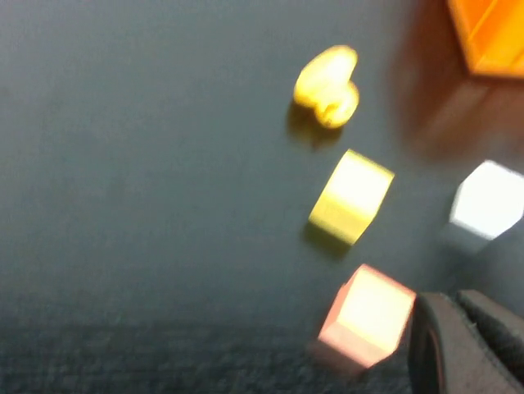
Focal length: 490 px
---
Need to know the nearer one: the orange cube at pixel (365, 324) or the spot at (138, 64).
the orange cube at pixel (365, 324)
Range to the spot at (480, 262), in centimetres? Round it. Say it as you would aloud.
thirty-six centimetres
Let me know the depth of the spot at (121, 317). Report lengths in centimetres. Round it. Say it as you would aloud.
thirty centimetres
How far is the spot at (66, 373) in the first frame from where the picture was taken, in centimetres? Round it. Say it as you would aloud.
twenty-eight centimetres
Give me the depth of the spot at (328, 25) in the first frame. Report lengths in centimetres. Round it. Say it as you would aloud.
forty-five centimetres
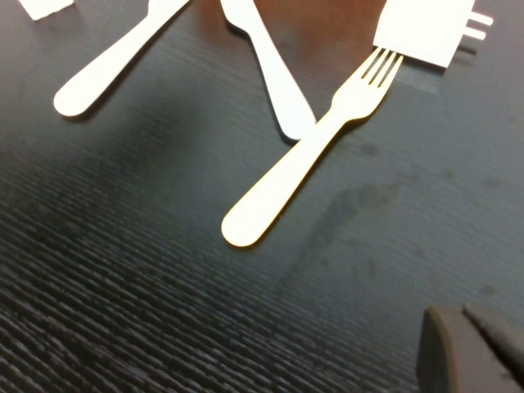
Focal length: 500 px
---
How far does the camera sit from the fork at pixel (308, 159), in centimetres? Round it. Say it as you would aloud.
thirty centimetres
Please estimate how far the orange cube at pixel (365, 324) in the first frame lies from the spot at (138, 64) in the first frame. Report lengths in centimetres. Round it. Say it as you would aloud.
twenty-six centimetres
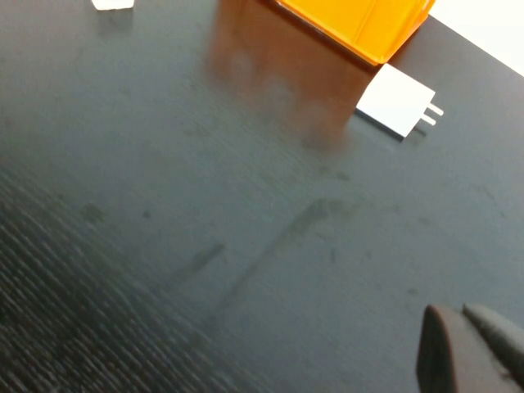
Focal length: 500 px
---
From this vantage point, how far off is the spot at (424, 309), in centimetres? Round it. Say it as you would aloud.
thirty-five centimetres
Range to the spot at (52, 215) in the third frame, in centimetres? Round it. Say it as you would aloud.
thirty-one centimetres
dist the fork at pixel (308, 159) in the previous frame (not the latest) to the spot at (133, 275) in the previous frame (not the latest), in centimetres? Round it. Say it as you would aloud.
twelve centimetres
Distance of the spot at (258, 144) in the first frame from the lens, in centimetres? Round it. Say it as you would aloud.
thirty-seven centimetres
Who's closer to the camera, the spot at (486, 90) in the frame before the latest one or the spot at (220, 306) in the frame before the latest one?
the spot at (220, 306) in the frame before the latest one
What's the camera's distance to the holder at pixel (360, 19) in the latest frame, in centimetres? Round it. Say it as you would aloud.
forty-eight centimetres
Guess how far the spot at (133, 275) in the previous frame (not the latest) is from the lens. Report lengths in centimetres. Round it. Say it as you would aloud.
twenty-seven centimetres
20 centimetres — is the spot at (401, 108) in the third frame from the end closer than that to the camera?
no
